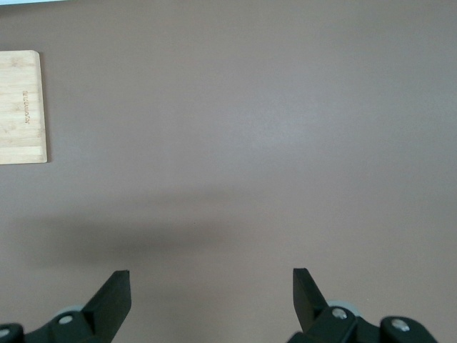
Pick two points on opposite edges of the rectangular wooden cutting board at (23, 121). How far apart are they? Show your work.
Real size: about 23.9 cm
Edge pixels: (23, 51), (23, 163)
Apparent size = 163 - 51 = 112 px
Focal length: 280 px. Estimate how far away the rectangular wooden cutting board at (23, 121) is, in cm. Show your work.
Depth = focal length * real size / apparent size = 280 * 23.9 / 112 = 59.8 cm
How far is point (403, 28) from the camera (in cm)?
57.6
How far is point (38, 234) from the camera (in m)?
0.616
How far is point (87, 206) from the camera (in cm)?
61.1
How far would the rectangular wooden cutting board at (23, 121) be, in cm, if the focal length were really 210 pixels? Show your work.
Depth = focal length * real size / apparent size = 210 * 23.9 / 112 = 44.8 cm
